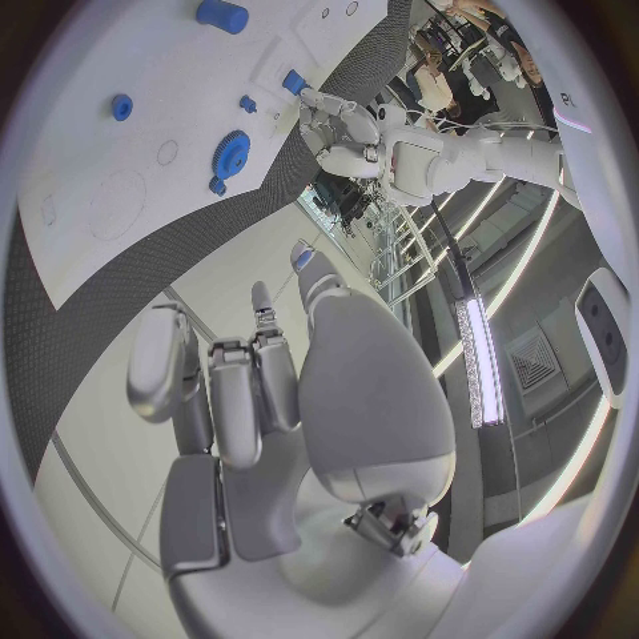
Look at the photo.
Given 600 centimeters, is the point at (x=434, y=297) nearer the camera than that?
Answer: yes
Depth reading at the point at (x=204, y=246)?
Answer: Looks like 32.3 centimeters.
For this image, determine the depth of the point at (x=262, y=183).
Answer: Close to 36.0 centimeters.
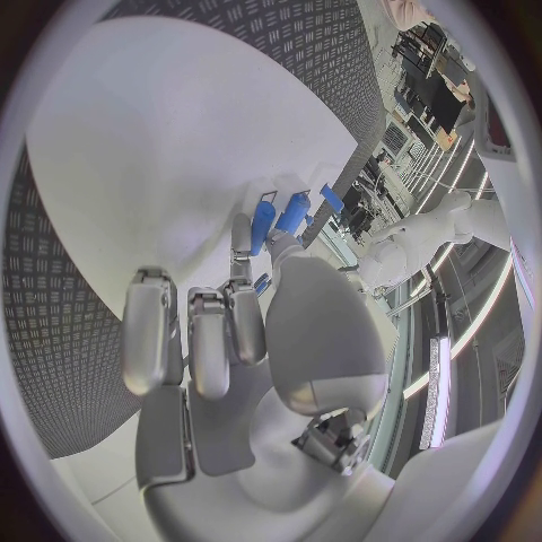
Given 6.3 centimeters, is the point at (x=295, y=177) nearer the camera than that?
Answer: no
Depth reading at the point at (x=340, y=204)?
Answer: Looks like 21.5 centimeters.
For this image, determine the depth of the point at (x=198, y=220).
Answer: Close to 9.0 centimeters.
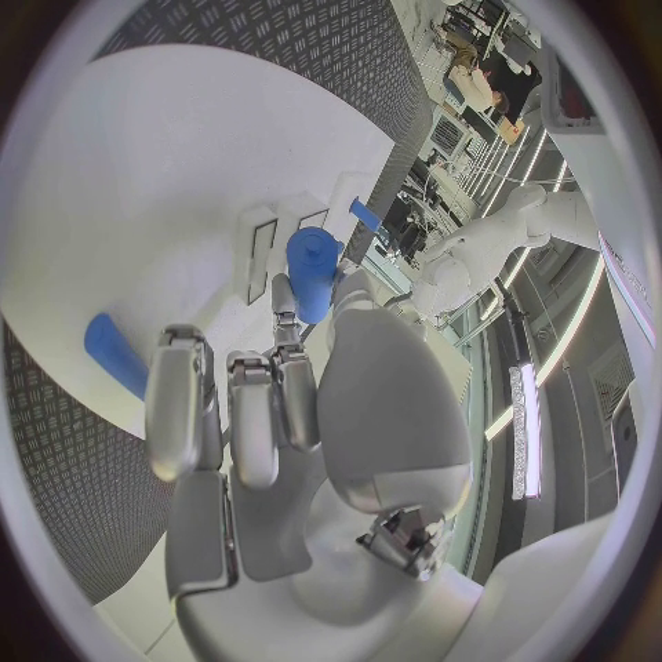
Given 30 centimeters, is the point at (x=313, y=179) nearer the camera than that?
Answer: yes
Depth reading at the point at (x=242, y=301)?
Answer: Looks like 14.0 centimeters.
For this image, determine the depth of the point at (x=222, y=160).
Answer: Close to 6.2 centimeters.
